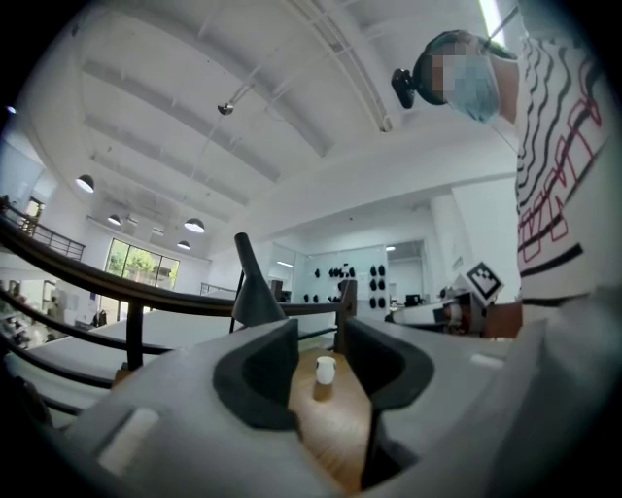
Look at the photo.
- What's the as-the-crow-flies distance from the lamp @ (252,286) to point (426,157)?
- 2.41 m
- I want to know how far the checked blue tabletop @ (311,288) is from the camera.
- I can't spot any checked blue tabletop.
